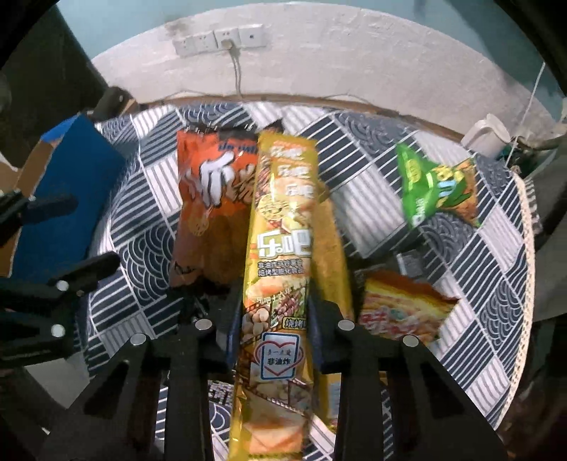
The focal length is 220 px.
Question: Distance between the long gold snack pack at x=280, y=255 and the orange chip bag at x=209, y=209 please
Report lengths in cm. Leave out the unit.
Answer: 5.9

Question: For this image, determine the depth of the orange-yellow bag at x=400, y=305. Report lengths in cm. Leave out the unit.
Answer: 11.5

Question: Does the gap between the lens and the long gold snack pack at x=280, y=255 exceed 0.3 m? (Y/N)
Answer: N

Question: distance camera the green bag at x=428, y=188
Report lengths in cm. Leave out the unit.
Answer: 15.4

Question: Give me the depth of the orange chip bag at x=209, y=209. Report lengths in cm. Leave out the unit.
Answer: 13.7

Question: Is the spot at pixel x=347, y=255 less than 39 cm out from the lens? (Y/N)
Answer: Y

